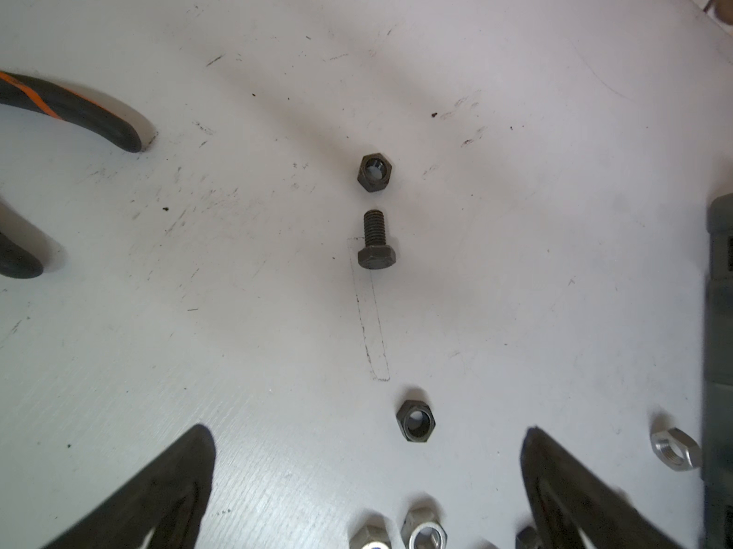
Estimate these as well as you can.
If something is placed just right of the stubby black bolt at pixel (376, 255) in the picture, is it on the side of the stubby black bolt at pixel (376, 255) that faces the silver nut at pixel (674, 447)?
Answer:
yes
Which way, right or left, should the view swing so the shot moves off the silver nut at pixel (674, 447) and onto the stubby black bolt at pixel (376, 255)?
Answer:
left
